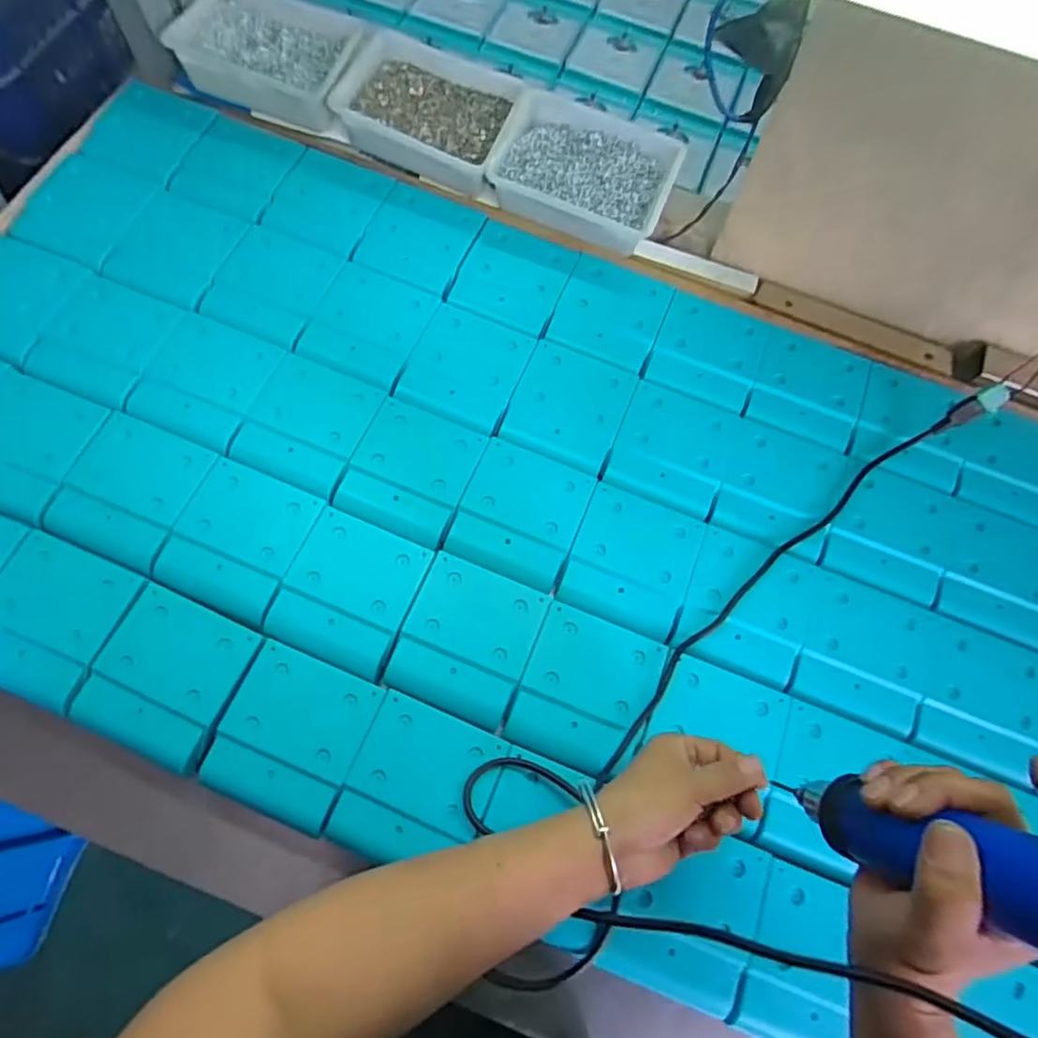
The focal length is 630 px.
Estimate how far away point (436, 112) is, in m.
0.627
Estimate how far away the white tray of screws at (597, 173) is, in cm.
63.7
